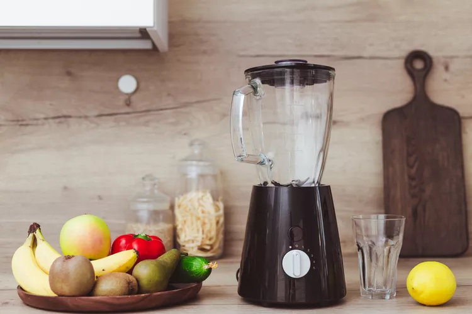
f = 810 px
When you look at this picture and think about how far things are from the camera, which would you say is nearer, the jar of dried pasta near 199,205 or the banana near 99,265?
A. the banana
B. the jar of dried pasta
A.
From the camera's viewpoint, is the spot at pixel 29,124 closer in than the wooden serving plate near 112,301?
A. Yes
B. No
B.
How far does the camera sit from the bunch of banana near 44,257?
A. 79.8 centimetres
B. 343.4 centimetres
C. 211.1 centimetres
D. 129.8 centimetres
D.
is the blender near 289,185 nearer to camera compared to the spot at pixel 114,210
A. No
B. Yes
B.
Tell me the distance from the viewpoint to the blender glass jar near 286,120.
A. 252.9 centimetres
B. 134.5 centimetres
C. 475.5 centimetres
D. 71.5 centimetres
B.
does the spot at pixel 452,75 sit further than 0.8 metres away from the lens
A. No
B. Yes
B.
